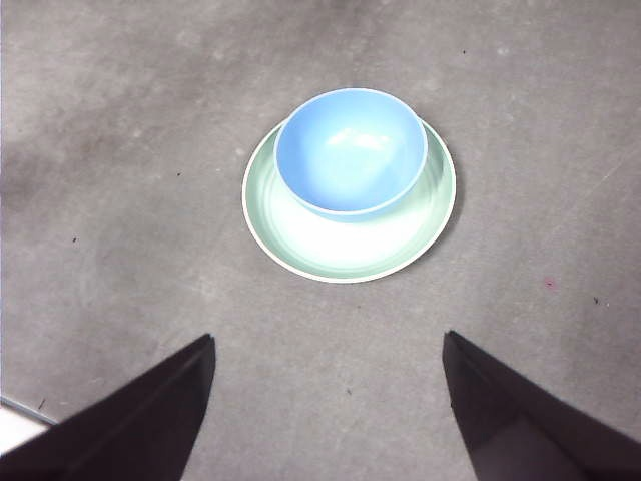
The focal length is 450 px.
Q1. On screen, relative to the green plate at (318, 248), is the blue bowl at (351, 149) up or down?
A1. up

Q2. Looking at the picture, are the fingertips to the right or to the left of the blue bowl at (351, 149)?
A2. left

